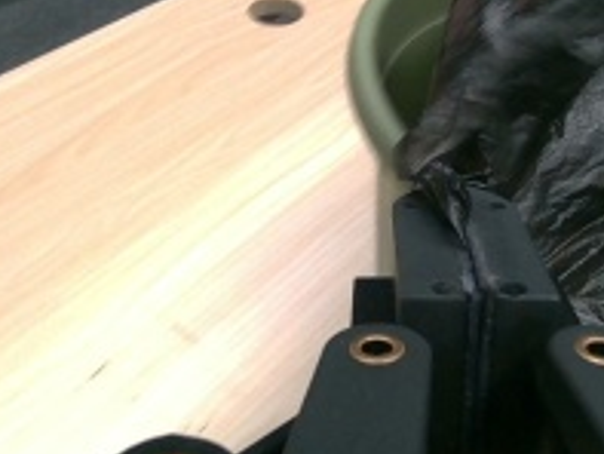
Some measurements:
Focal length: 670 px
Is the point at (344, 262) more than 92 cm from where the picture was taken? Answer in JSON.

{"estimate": false}

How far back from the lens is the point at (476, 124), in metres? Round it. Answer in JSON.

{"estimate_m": 0.14}

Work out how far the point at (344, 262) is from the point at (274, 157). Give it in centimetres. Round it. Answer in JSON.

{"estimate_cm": 10}

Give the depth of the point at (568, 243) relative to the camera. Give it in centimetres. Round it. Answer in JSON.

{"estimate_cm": 13}

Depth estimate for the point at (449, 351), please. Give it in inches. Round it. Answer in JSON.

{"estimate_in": 3}

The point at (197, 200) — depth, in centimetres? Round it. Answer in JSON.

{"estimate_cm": 45}

